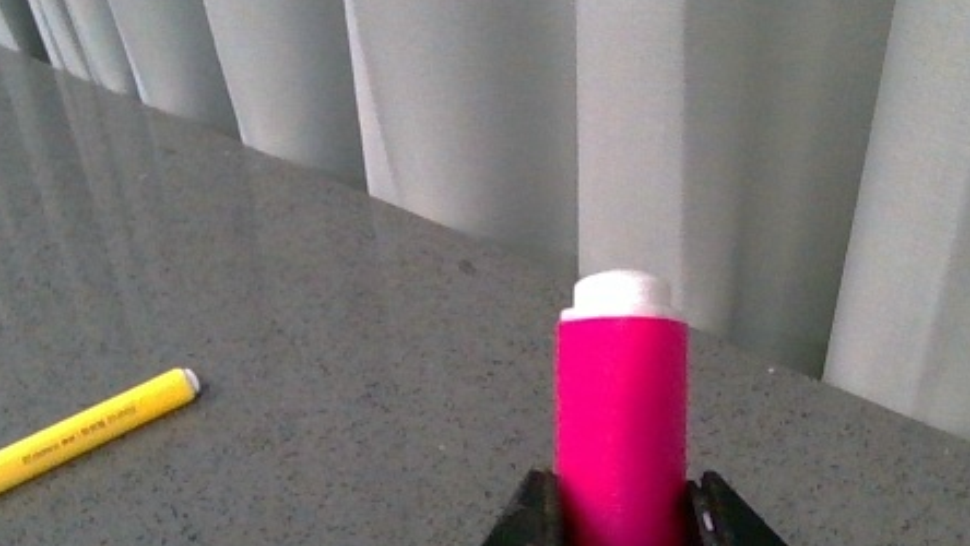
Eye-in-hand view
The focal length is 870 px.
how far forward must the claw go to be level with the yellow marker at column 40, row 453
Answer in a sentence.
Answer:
To be level with the yellow marker at column 40, row 453, the gripper must still advance 19.9 cm.
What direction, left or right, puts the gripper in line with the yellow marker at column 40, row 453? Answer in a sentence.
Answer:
From the hand's current position, the yellow marker at column 40, row 453 is to the left.
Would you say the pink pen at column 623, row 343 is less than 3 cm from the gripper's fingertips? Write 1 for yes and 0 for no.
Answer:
1
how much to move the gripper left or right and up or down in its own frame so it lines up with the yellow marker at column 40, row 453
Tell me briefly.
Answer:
Go 20.9 cm to the left and 16.2 cm down.
